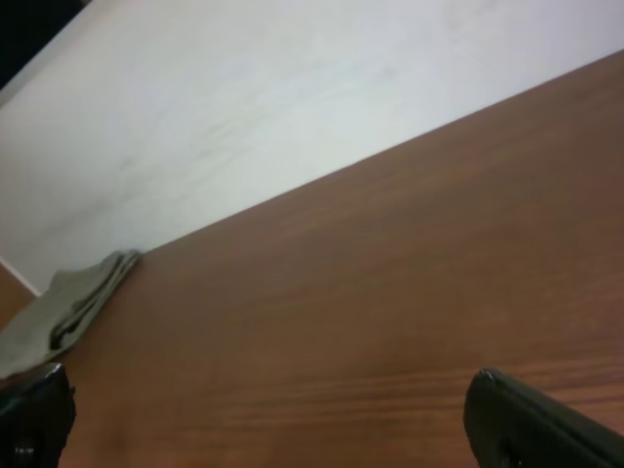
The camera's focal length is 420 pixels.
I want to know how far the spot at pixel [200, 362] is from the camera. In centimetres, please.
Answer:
43.8 cm
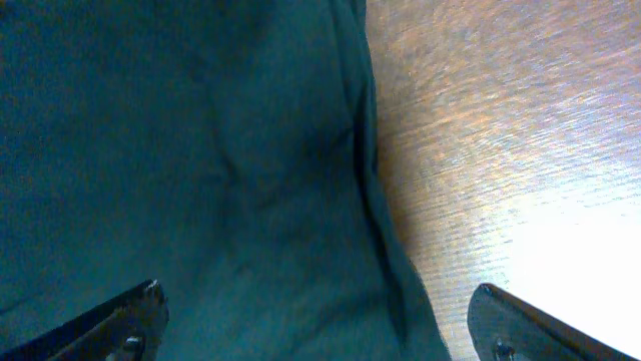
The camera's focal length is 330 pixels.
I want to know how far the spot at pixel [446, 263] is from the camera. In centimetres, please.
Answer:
12.7 cm
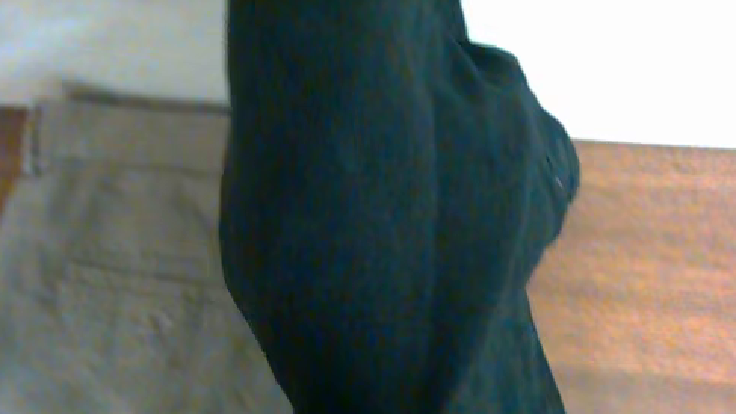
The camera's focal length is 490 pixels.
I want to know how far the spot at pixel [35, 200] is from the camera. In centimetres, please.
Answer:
30.2 cm
